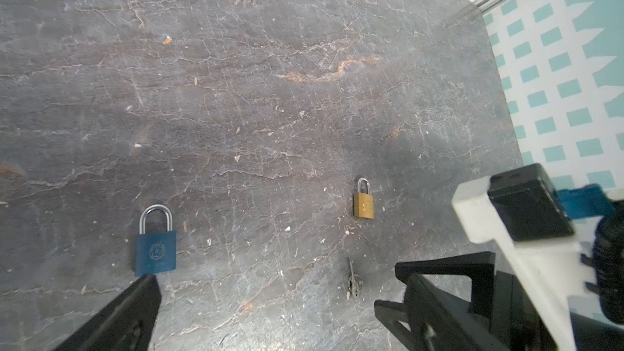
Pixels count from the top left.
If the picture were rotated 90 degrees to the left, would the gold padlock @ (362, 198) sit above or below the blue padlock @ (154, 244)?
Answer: above
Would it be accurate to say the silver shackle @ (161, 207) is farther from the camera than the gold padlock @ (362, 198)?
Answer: no
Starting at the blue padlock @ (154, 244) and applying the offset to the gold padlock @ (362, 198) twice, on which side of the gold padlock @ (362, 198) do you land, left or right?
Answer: right
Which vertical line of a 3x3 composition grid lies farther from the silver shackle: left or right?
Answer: right
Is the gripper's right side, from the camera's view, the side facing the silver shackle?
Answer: no
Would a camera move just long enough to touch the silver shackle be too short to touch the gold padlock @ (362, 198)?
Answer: yes
